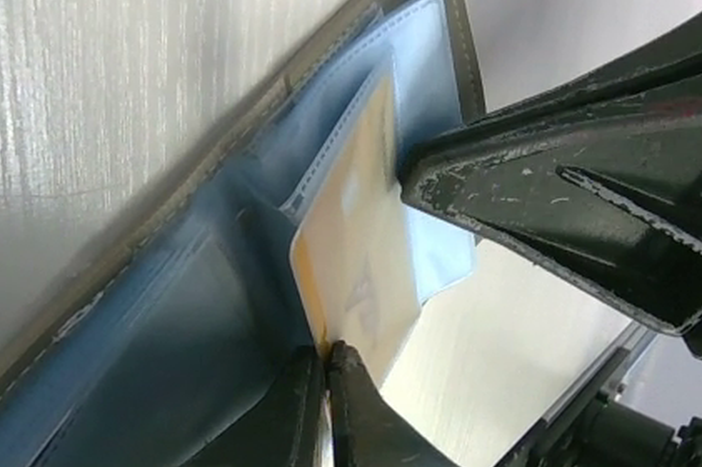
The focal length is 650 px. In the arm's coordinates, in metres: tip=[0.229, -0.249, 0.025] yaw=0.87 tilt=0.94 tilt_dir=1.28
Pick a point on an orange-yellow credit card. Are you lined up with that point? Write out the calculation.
Orange-yellow credit card: pixel (352, 269)
Where the gripper would land if it went straight down: (276, 336)
Gap right in the image ≈ 0.013 m
Gap up in the image ≈ 0.017 m
Image right, in the arm's axes = (cos(yaw), sin(yaw)) = (cos(0.87), sin(0.87)) = (0.645, 0.764)
Image up, in the arm's axes = (-sin(yaw), cos(yaw)) = (-0.764, 0.645)
Move = gap right × image right + gap up × image up = 0.013 × (0.645, 0.764) + 0.017 × (-0.764, 0.645) = (-0.005, 0.021) m
Target = tip + move = (0.229, -0.249) + (-0.005, 0.021) = (0.224, -0.228) m
Length of the move = √((-0.005)² + 0.021²) = 0.022 m
Lined up (within 0.02 m)? 0.022 ≥ 0.02, so no
